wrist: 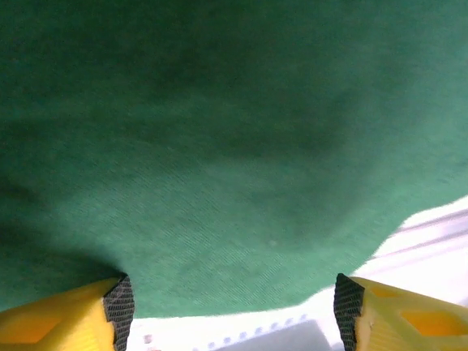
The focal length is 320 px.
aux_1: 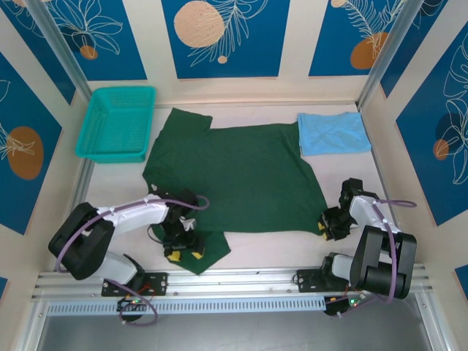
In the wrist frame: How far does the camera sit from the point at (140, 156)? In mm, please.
76
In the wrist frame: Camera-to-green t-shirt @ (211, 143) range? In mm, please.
78
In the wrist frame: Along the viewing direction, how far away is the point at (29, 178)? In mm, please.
70
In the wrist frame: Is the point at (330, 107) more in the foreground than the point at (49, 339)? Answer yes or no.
no
